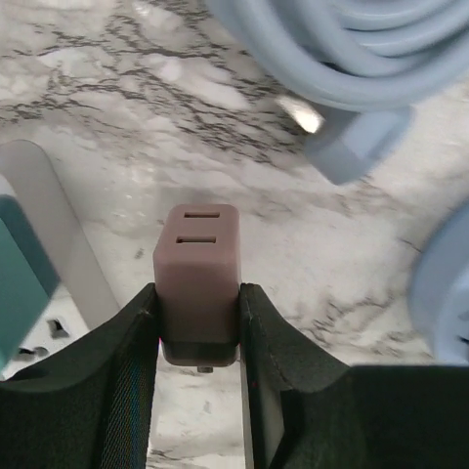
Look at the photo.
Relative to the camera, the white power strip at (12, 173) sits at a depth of 15 cm.
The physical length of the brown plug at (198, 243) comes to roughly 6 cm.
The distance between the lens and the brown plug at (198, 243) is 13 cm.
